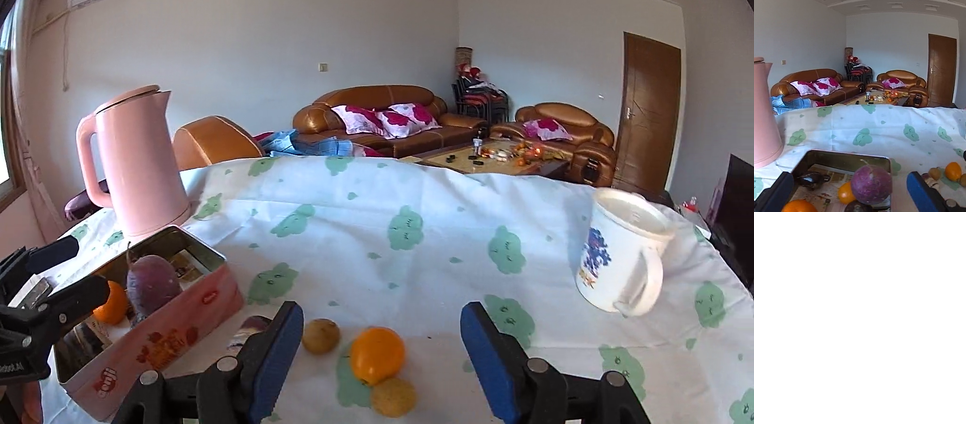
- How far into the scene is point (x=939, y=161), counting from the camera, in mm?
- 277 millimetres
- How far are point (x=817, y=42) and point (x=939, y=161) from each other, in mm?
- 3741 millimetres
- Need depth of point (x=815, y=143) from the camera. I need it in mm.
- 340 millimetres
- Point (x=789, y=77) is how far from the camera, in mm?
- 2485 millimetres
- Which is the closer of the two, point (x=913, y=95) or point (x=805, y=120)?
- point (x=805, y=120)
